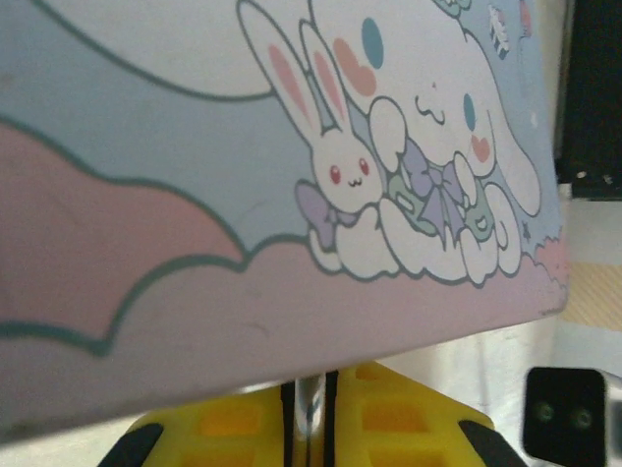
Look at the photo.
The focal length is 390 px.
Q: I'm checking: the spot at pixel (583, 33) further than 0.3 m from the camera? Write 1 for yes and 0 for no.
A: 1
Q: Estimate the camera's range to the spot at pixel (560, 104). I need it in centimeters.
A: 43.8 cm.
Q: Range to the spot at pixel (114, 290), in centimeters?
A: 4.2 cm.
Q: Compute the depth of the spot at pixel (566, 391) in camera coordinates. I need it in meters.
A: 0.171 m.
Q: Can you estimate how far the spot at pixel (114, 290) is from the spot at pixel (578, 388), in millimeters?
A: 196 mm.
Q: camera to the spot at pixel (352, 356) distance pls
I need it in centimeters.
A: 6.0 cm.
